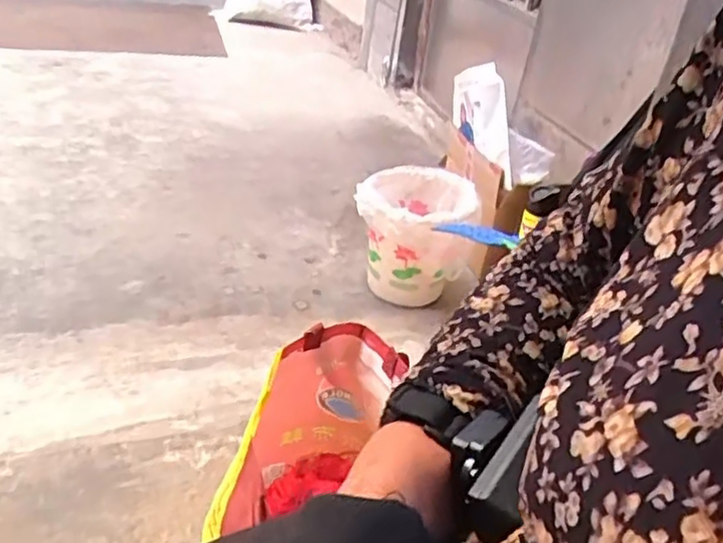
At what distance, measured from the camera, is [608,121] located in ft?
4.440

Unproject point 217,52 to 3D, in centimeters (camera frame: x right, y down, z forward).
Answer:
(-53.5, -81.5, 250.7)

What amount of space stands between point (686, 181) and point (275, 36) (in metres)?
2.429

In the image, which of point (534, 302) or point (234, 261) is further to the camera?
point (234, 261)

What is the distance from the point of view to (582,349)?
0.242 meters

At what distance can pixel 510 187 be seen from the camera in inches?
53.82

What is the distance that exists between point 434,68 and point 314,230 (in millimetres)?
915

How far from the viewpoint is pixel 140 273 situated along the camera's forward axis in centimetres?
140.2

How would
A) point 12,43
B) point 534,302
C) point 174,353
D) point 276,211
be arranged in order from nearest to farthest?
point 534,302, point 174,353, point 276,211, point 12,43

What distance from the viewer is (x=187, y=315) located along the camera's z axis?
4.382 ft

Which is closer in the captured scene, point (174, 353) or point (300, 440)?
point (300, 440)

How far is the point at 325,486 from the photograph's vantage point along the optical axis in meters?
0.808

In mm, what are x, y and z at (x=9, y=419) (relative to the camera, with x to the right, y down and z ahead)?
(-545, 229, 1043)

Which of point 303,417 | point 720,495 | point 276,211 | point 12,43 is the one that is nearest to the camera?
point 720,495

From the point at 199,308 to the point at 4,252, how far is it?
0.443 metres

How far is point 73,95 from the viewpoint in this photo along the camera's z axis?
6.803ft

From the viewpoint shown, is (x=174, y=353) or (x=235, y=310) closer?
(x=174, y=353)

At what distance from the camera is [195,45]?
2.578 metres

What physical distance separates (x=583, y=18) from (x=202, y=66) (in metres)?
1.390

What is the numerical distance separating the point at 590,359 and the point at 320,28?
2.476m

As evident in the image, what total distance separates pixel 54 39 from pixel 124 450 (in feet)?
6.444

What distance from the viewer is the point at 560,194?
1.270 metres

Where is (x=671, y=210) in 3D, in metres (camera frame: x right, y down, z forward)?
(0.112, -0.022, 0.244)
